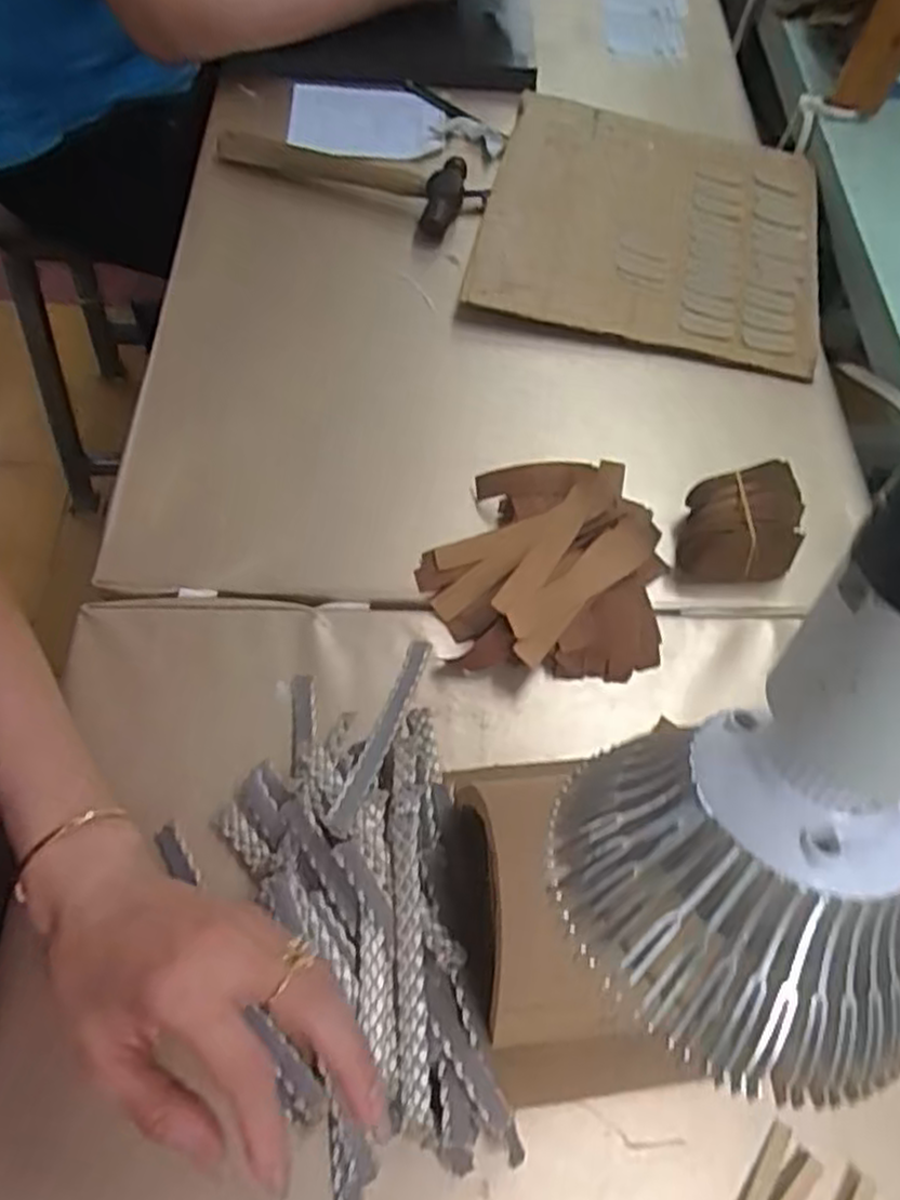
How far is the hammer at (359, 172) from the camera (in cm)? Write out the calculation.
Opposite edges: (218, 160), (489, 190)
Real span across the line of sight ≈ 23.7 cm
Span in pixels = √((489 - 218)² + (190 - 160)²) = 273 px
Focal length ≈ 810 px
Depth = focal length × real span / span in pixels = 810 × 23.7 / 273 = 70.3 cm
